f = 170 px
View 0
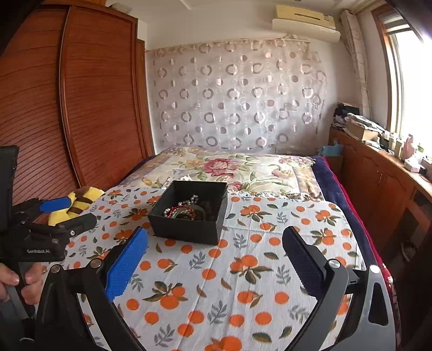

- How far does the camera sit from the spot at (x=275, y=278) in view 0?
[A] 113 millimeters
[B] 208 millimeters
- B
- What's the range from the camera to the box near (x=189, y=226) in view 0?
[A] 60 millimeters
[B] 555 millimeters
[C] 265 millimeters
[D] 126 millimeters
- C
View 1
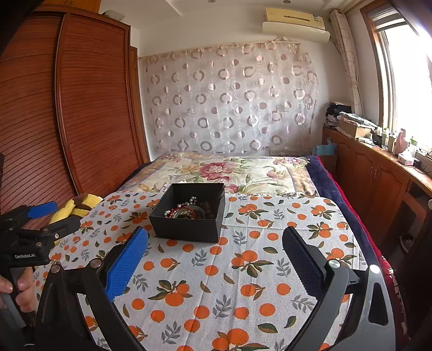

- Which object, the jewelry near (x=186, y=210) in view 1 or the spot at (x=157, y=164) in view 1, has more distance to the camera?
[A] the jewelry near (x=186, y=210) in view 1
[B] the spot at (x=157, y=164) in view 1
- B
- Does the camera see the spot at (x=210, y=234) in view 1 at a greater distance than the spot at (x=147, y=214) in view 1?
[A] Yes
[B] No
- B
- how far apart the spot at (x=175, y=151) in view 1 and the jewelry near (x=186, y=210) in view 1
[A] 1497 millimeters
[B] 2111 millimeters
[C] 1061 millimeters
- B
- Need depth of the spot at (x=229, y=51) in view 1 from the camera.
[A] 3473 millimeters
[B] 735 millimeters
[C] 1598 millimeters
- C
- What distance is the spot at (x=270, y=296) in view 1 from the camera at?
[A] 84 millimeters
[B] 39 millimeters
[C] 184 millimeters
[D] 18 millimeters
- C
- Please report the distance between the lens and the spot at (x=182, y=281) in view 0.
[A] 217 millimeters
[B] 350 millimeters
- A
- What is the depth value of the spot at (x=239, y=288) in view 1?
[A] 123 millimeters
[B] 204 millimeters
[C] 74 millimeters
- B
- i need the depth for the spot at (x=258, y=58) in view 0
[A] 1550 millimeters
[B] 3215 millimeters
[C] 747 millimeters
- A
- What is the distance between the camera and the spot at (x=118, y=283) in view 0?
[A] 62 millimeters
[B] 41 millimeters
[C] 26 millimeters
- A
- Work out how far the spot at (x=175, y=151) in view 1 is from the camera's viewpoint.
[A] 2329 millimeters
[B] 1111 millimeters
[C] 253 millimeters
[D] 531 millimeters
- A
